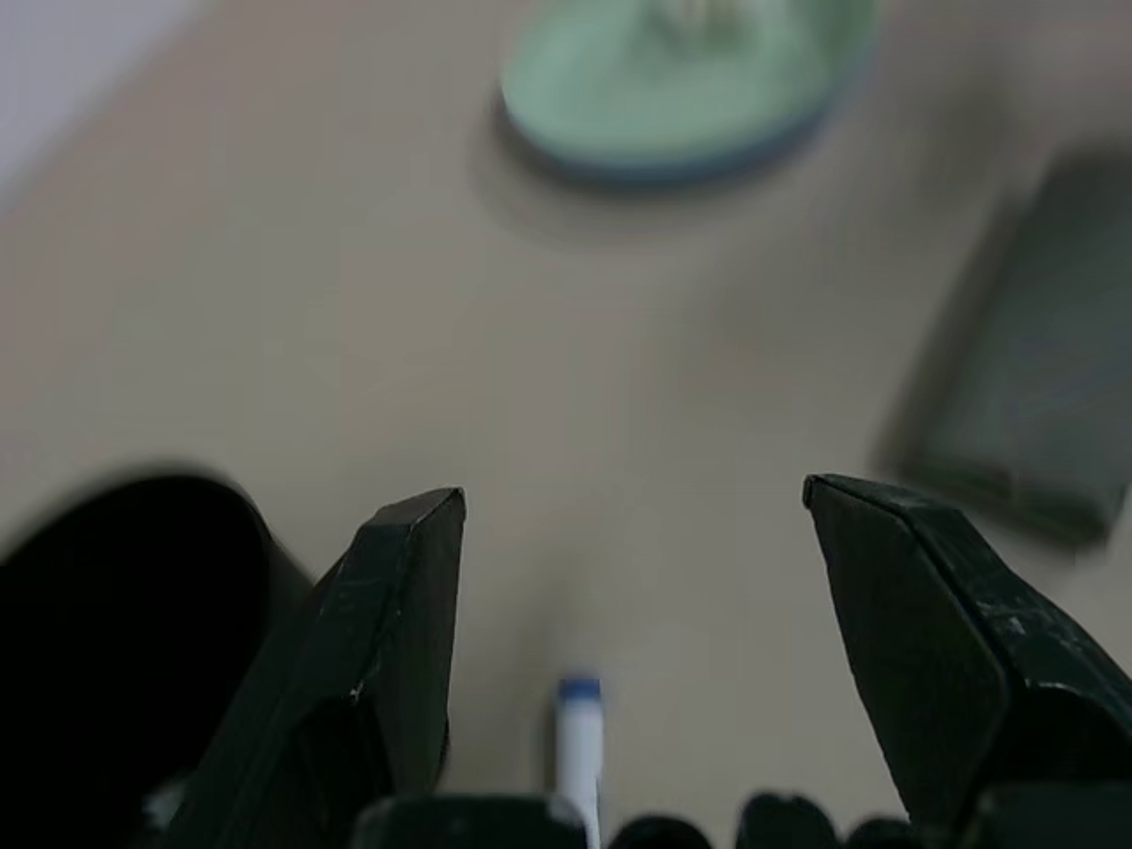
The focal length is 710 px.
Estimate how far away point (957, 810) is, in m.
0.066
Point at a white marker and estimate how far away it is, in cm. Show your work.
Location: (579, 729)
Edges: (556, 763), (602, 763)
Size in the image = 602 - 556 = 46 px
Physical size ~ 1.4 cm
Distance from the camera = focal length * physical size / size in the image = 710 * 1.4 / 46 = 21.6 cm
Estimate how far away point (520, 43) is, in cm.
40.0
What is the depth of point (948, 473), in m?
0.226
